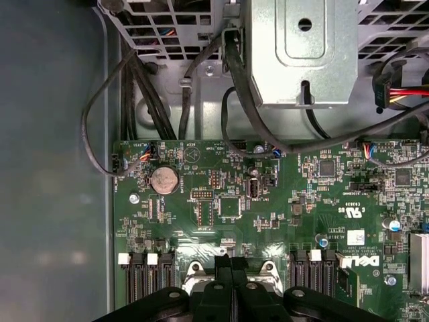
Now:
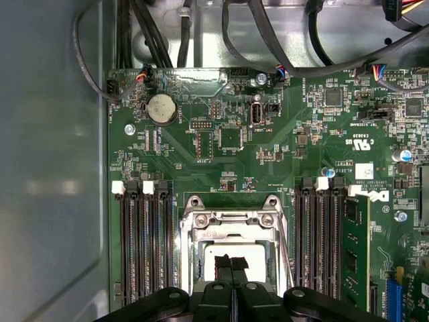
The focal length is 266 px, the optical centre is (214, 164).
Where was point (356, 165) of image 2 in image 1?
[348, 232]
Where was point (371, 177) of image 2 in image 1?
[362, 243]
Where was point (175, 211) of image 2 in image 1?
[177, 276]
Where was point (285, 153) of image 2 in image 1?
[281, 221]
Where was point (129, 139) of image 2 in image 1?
[133, 208]
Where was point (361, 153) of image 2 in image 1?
[353, 220]
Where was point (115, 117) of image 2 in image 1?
[120, 186]
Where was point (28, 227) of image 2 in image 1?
out of view
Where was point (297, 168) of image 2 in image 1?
[293, 234]
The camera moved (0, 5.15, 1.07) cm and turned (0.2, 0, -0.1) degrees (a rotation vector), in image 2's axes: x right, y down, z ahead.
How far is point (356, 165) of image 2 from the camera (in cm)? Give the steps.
Same point in image 1: (348, 232)
Lens distortion: small
Corrected for the turn = (348, 232) rotated by (-0.2, 0, 0.1) degrees = (348, 233)
Disparity in y = 233 - 165 = 68 px
Pixels from centre = 233 - 164 = 69 px
Depth = (focal length * move down - pixels from centre * move ahead) / disparity = (266 * 5.15 - 69 * 1.07) / 68 = (1369.9 - 73.83) / 68 = 1296.07 / 68 = 19.1 cm
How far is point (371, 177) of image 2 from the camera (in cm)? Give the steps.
Same point in image 1: (362, 243)
Lens distortion: small
Corrected for the turn = (362, 243) rotated by (-0.2, 0, 0.1) degrees = (362, 244)
Disparity in y = 244 - 177 = 67 px
Pixels from centre = 244 - 164 = 80 px
Depth = (focal length * move down - pixels from centre * move ahead) / disparity = (266 * 5.15 - 80 * 1.07) / 67 = (1369.9 - 85.6) / 67 = 1284.3 / 67 = 19.2 cm
